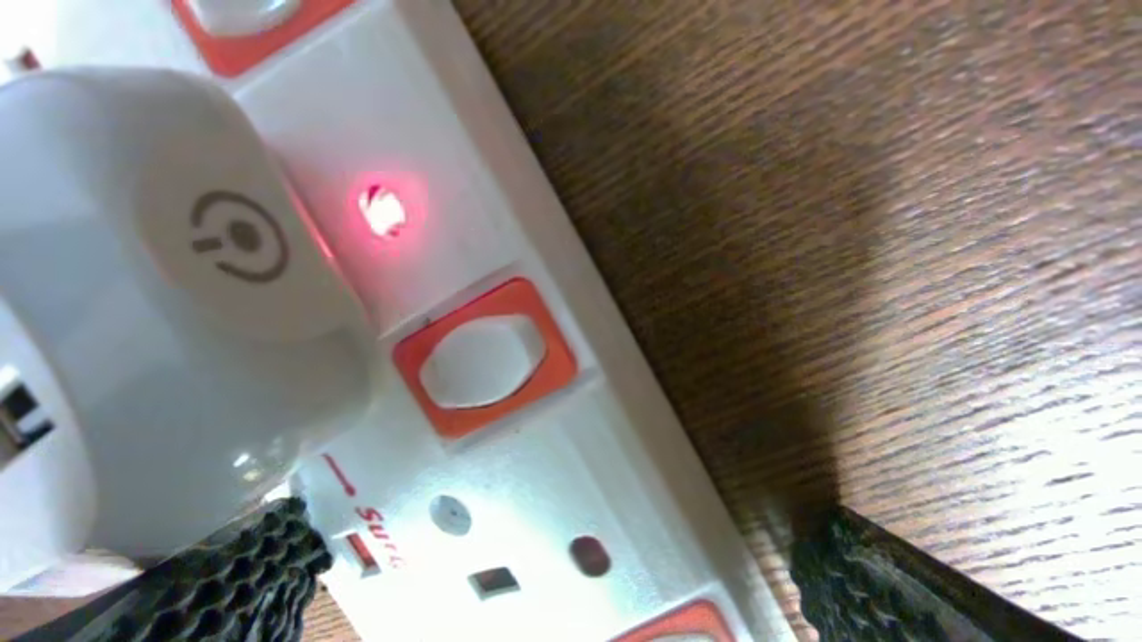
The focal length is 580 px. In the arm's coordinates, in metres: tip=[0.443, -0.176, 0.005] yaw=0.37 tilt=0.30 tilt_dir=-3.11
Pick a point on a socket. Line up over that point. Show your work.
Socket: pixel (537, 466)
Spot straight below the gripper: (564, 532)
Error right in the image ≈ 0.000 m
Error up in the image ≈ 0.019 m
Image right, in the arm's axes = (cos(yaw), sin(yaw)) = (cos(0.37), sin(0.37)) = (0.932, 0.362)
Image up, in the arm's axes = (-sin(yaw), cos(yaw)) = (-0.362, 0.932)
Move = error right * image right + error up * image up = 0.000 * (0.932, 0.362) + 0.019 * (-0.362, 0.932) = (-0.007, 0.018) m
Target = tip + move = (0.443, -0.176) + (-0.007, 0.018) = (0.436, -0.158) m
Length of the move = sqrt((-0.007)^2 + 0.018^2) = 0.019 m
Lined up already (within 0.02 m)? 0.019 < 0.02, so yes
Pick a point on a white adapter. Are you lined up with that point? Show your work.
White adapter: pixel (163, 268)
Spot straight below the gripper: (564, 532)
Error right in the image ≈ -0.022 m
Error up in the image ≈ 0.052 m
Image right, in the arm's axes = (cos(yaw), sin(yaw)) = (cos(0.37), sin(0.37)) = (0.932, 0.362)
Image up, in the arm's axes = (-sin(yaw), cos(yaw)) = (-0.362, 0.932)
Move = error right * image right + error up * image up = -0.022 * (0.932, 0.362) + 0.052 * (-0.362, 0.932) = (-0.039, 0.041) m
Target = tip + move = (0.443, -0.176) + (-0.039, 0.041) = (0.404, -0.135) m
Length of the move = sqrt((-0.039)^2 + 0.041^2) = 0.057 m
Lined up (within 0.02 m)? 0.057 >= 0.02, so no
